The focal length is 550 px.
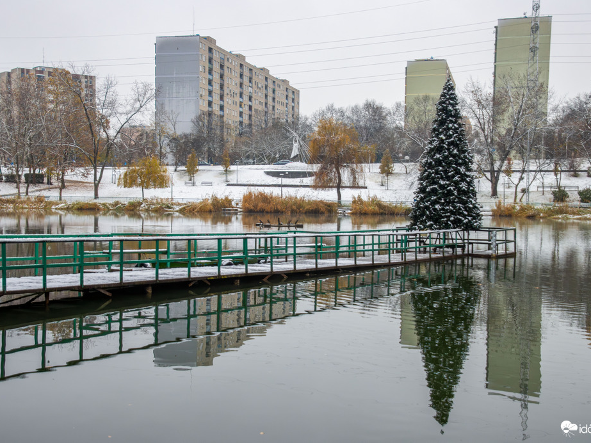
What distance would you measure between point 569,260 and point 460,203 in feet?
16.3

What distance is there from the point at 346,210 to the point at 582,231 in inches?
894

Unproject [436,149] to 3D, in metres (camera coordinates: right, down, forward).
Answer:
(6.46, -3.31, 25.28)

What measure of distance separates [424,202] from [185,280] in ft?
46.5

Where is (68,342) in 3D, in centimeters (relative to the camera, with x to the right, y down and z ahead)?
(-389, 207, 935)

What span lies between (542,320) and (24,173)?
7031 centimetres

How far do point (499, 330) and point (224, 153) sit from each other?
65792mm

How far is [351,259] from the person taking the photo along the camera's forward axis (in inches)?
790

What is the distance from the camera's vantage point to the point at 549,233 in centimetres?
3554

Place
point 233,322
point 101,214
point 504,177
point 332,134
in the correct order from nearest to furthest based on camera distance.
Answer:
point 233,322, point 101,214, point 332,134, point 504,177

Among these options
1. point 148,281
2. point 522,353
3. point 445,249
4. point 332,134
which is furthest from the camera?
point 332,134

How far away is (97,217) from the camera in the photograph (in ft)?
149

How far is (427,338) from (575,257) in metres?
16.1

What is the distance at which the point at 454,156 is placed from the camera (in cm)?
2499

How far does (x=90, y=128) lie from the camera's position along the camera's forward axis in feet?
199

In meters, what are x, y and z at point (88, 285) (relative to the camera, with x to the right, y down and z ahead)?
(-4.71, 1.45, 12.38)

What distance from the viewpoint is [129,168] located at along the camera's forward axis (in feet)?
208

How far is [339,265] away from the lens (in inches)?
718

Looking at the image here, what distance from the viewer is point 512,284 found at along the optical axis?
1620 centimetres

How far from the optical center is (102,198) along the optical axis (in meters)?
59.1

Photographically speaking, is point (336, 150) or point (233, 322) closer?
point (233, 322)

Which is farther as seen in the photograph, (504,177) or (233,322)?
(504,177)
